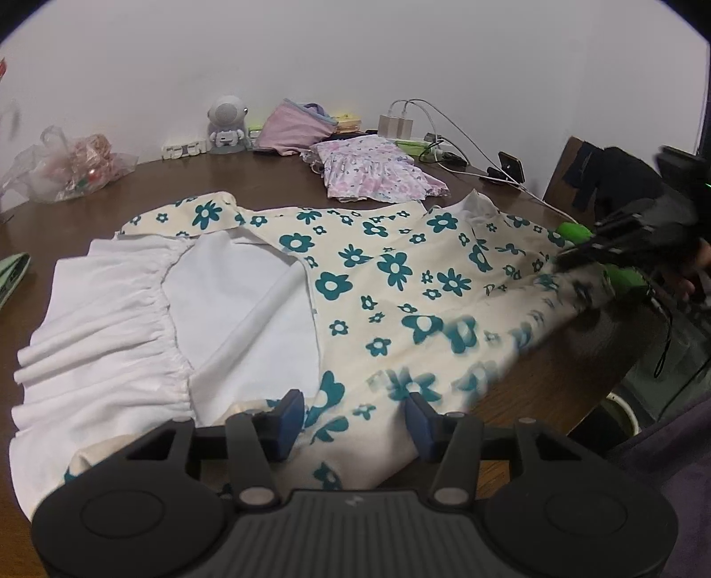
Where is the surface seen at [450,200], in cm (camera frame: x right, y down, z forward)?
(13.9, -17.9, 46.5)

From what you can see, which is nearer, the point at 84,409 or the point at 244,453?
the point at 244,453

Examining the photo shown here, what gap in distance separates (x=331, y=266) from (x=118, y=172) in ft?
1.851

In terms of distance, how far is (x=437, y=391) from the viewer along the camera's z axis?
16.3 cm

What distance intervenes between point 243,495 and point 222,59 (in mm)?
823

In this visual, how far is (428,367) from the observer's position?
6.91 inches

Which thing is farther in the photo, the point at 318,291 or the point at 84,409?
the point at 318,291

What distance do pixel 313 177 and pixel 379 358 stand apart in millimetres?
401

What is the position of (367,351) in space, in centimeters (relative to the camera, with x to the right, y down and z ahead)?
(0.4, 1.8, 18.4)

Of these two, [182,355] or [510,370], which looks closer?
[182,355]

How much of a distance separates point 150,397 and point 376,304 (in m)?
0.151

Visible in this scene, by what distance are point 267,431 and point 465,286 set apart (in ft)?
0.663

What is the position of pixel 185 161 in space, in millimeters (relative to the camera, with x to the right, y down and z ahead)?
(-364, -331, 565)

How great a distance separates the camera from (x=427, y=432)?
0.340 ft

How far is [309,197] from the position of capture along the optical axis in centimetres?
40.8

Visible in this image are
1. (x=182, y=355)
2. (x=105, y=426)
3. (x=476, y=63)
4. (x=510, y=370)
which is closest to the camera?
(x=105, y=426)

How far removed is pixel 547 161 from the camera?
1.082 metres

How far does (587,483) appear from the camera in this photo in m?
0.055

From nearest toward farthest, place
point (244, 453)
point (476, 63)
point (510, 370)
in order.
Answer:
point (244, 453)
point (510, 370)
point (476, 63)

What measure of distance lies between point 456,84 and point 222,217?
879 mm

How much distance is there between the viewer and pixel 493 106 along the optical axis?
2.787 ft

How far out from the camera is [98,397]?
0.430ft

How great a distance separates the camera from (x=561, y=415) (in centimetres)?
17.8
